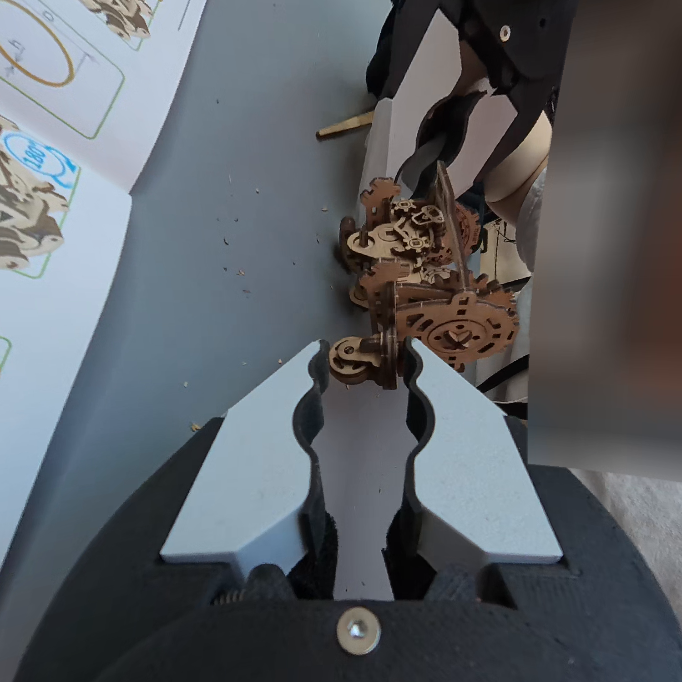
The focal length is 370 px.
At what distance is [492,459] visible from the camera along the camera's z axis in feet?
0.252

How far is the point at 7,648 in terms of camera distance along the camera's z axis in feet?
0.273

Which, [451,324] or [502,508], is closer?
[502,508]

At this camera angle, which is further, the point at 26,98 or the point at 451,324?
the point at 451,324

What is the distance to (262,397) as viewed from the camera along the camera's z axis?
102 mm

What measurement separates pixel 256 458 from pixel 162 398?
56 millimetres

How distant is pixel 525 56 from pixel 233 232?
0.564 feet

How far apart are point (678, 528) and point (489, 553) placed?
0.260 metres

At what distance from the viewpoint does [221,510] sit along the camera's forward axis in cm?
7.0

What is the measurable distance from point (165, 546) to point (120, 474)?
54 millimetres

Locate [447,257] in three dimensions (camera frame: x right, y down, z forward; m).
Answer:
(0.051, -0.038, 0.174)

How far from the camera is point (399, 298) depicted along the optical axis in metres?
0.150

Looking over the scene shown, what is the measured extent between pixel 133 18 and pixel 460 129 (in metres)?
0.148

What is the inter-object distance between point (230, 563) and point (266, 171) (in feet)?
0.543

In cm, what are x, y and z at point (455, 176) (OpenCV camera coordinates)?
(6.4, -9.0, 20.8)

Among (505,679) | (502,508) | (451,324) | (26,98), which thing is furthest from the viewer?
(451,324)

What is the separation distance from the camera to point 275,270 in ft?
0.561

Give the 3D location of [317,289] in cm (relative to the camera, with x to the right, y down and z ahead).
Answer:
(-1.1, -2.5, 19.1)

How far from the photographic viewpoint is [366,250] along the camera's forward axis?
0.176 m

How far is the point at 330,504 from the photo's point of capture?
6.65 inches

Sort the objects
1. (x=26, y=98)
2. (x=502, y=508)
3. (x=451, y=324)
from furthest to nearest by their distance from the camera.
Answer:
1. (x=451, y=324)
2. (x=26, y=98)
3. (x=502, y=508)

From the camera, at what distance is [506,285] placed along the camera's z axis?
2.659 meters
